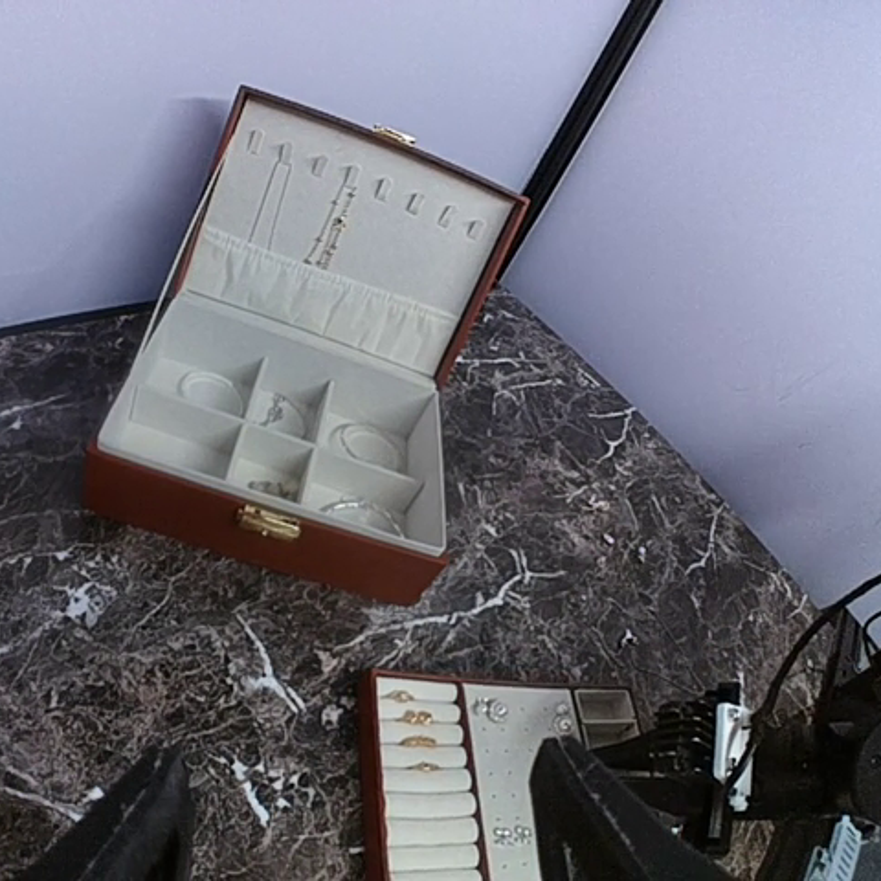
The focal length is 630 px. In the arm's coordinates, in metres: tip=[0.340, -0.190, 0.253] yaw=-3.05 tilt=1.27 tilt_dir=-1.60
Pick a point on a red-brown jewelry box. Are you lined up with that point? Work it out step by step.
Red-brown jewelry box: pixel (268, 435)
Spot straight below the gripper: below the picture
Offset right in the picture ≈ 0.012 m
Offset up in the picture ≈ 0.294 m
Picture right, in the arm's axes = (cos(yaw), sin(yaw)) = (cos(-3.05), sin(-3.05)) = (-0.996, -0.091)
Picture up, in the arm's axes = (-sin(yaw), cos(yaw)) = (0.091, -0.996)
Move = offset right × picture right + offset up × picture up = 0.012 × (-0.996, -0.091) + 0.294 × (0.091, -0.996) = (0.015, -0.294) m
New position = tip + move = (0.340, -0.190) + (0.015, -0.294) = (0.355, -0.484) m
Length of the move = √(0.015² + (-0.294)²) = 0.294 m
Lined up (within 0.02 m)? 0.294 ≥ 0.02, so no
